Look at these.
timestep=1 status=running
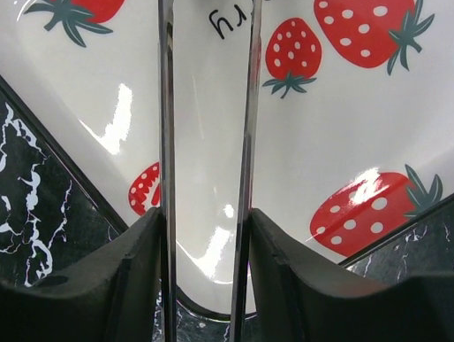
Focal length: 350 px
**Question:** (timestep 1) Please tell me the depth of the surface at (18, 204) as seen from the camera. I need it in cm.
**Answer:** Somewhere near 23.7 cm.

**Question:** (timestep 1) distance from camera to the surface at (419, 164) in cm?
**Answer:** Its depth is about 21.3 cm.

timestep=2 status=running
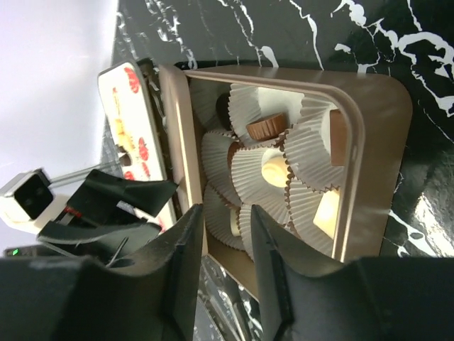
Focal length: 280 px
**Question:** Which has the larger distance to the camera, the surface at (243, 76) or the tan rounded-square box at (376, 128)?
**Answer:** The surface at (243, 76) sits farther back.

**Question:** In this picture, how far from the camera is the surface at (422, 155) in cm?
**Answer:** The depth is 15.7 cm.

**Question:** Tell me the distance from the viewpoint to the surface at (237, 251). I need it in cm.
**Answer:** That's 29.3 cm.

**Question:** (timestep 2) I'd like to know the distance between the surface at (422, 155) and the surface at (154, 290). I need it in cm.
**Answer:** roughly 16.7 cm

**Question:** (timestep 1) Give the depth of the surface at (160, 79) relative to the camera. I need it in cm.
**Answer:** It's 20.8 cm away.

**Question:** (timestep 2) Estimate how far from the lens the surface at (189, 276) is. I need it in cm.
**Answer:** Maybe 8.6 cm.

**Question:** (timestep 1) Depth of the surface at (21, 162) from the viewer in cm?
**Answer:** It's 22.9 cm away.

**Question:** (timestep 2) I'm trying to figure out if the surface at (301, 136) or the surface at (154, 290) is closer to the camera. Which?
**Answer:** Going with the surface at (154, 290).

